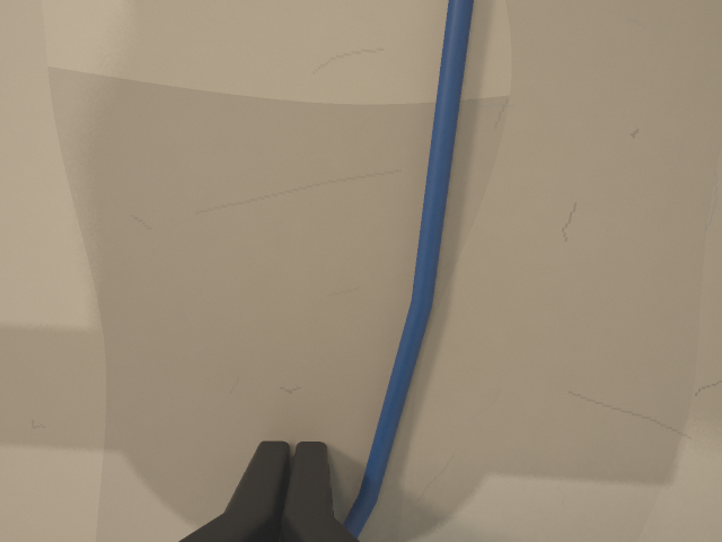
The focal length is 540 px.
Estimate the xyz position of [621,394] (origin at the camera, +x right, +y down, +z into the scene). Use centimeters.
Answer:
(4.5, 2.1, 9.2)

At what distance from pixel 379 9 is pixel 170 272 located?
0.053m

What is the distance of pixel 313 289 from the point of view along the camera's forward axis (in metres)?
0.090

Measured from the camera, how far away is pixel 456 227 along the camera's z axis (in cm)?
8.6

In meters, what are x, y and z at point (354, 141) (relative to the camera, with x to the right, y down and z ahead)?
(-0.001, -0.020, 0.083)

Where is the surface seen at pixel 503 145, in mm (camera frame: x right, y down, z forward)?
(22, -19, 82)

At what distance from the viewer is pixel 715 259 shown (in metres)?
0.085

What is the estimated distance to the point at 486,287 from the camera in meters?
0.088

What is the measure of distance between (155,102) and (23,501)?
0.268ft

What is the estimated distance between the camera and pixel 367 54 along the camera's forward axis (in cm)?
8.0

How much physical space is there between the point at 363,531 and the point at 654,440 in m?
0.055

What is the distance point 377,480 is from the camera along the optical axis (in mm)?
95

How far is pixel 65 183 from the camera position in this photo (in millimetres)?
87

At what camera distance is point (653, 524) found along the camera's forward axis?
0.099m

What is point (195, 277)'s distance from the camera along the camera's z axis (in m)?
0.090
